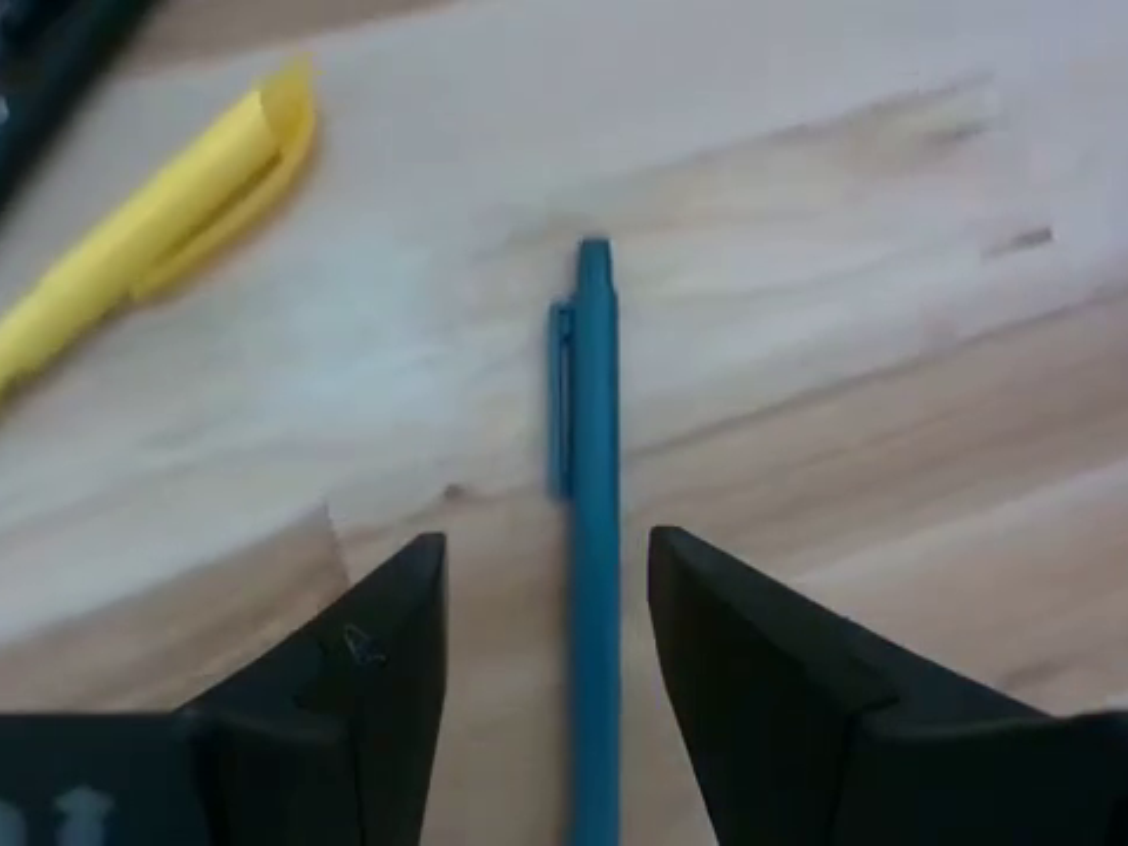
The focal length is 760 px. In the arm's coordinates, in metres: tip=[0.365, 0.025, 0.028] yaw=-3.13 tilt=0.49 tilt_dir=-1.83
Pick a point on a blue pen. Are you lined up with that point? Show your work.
Blue pen: at (591, 518)
Going straight down, the gripper lands at: (502, 553)
Gap right in the picture ≈ 0.016 m
Gap up in the picture ≈ 0.007 m
Picture right, in the arm's axes = (cos(yaw), sin(yaw)) = (cos(-3.13), sin(-3.13)) = (-1.000, -0.012)
Picture up, in the arm's axes = (-sin(yaw), cos(yaw)) = (0.012, -1.000)
Move = gap right × picture right + gap up × picture up = 0.016 × (-1.000, -0.012) + 0.007 × (0.012, -1.000) = (-0.016, -0.007) m
Target = tip + move = (0.365, 0.025) + (-0.016, -0.007) = (0.349, 0.018) m
Length of the move = √((-0.016)² + (-0.007)²) = 0.017 m
Lined up (within 0.02 m)? 0.017 < 0.02, so yes
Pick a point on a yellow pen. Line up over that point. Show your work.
Yellow pen: at (48, 332)
Going straight down, the gripper lands at: (502, 553)
Gap right in the picture ≈ -0.084 m
Gap up in the picture ≈ 0.040 m
Picture right, in the arm's axes = (cos(yaw), sin(yaw)) = (cos(-3.13), sin(-3.13)) = (-1.000, -0.012)
Picture up, in the arm's axes = (-sin(yaw), cos(yaw)) = (0.012, -1.000)
Move = gap right × picture right + gap up × picture up = -0.084 × (-1.000, -0.012) + 0.040 × (0.012, -1.000) = (0.084, -0.039) m
Target = tip + move = (0.365, 0.025) + (0.084, -0.039) = (0.449, -0.014) m
Length of the move = √(0.084² + (-0.039)²) = 0.093 m
Lined up before moving (within 0.02 m)? 0.093 ≥ 0.02, so no
